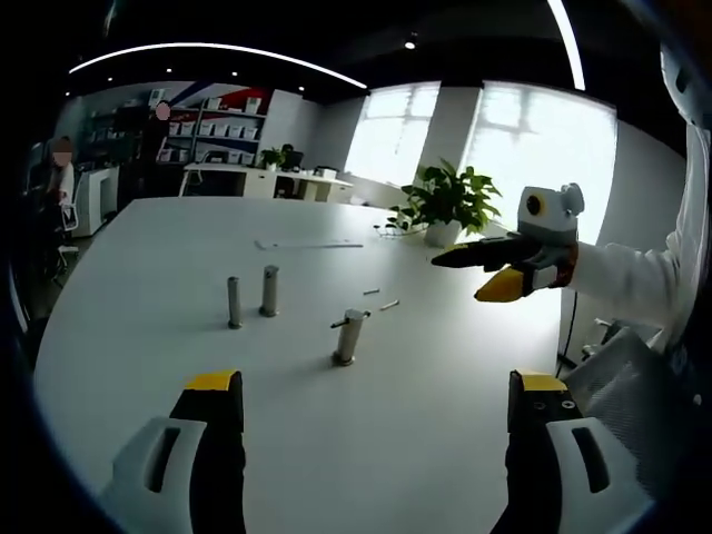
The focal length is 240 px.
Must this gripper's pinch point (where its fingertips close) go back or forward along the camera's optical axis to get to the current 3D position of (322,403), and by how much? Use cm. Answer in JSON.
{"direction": "forward", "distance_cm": 7.9}

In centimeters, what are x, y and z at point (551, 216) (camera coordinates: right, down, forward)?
(19.7, -6.0, 19.8)

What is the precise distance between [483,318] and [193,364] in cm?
49.5

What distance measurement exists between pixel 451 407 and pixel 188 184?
4.74 m

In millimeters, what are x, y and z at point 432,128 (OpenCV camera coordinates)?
(824, -1929, 2689)

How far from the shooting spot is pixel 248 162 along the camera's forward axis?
14.029 feet

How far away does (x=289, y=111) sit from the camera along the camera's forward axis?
4.29 m

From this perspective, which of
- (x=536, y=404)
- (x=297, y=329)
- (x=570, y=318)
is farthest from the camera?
(x=570, y=318)

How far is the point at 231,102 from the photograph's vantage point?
3.41 meters

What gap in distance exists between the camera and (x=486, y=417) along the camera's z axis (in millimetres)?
212

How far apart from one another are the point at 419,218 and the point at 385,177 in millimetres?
3003

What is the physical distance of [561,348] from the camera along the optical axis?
5.715 ft

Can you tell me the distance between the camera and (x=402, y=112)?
10.433ft

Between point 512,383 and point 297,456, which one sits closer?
point 512,383

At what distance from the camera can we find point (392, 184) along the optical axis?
3.44 metres

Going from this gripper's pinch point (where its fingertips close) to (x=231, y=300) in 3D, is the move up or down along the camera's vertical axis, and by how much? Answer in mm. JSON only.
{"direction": "up", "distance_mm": 26}

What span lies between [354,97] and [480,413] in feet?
17.58

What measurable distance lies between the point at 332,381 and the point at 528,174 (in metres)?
2.73

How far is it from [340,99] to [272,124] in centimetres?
163.9

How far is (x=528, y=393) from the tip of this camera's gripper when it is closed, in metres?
0.08

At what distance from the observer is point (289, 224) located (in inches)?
26.66

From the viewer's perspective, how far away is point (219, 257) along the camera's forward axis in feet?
1.25

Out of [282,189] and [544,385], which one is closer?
[544,385]

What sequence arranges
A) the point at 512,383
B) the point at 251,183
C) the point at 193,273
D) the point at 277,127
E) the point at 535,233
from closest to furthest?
the point at 512,383, the point at 535,233, the point at 193,273, the point at 251,183, the point at 277,127

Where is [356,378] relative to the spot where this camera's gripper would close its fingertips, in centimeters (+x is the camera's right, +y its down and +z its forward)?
(-1.9, 5.7, 11.9)

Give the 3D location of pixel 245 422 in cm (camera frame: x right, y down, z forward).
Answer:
(-10.6, 12.7, 14.8)

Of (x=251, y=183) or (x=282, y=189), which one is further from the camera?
(x=282, y=189)
